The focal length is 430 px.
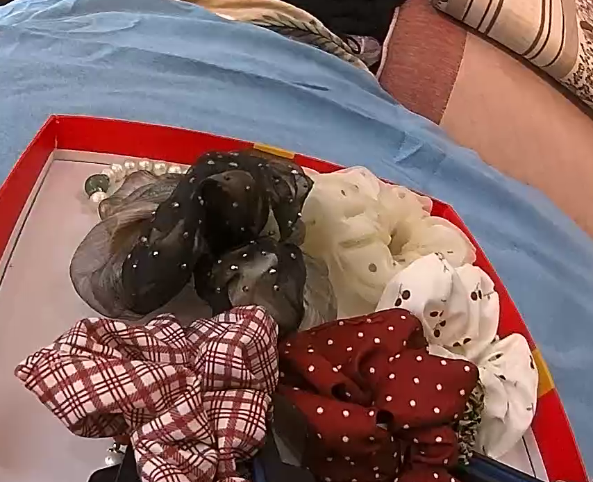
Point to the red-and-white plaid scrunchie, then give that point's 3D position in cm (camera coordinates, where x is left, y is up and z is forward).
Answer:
(181, 407), at (2.5, -3.7, 8.8)

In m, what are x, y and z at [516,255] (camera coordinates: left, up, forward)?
(-0.201, -0.004, 0.352)

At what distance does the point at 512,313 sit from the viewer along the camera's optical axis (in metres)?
0.228

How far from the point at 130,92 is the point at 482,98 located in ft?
1.685

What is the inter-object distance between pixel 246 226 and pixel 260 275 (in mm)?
16

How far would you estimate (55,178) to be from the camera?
0.200 m

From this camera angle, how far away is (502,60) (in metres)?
0.576

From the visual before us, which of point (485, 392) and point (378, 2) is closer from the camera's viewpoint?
point (485, 392)

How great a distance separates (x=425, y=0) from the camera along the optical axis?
24.82 inches

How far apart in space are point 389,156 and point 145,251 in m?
0.323

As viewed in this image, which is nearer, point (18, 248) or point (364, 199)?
point (18, 248)

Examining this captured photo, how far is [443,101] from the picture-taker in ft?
1.999

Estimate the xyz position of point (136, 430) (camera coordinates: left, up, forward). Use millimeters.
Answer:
(35, -42, 84)

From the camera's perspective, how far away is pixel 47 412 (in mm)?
113

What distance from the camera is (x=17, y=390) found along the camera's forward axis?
0.371ft

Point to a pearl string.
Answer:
(130, 168)

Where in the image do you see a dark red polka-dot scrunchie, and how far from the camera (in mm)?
(376, 407), 119 mm

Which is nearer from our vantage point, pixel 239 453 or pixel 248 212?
pixel 239 453

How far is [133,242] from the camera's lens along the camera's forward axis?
0.412 ft

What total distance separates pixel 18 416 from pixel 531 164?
2.350ft

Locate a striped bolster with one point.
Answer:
(577, 39)
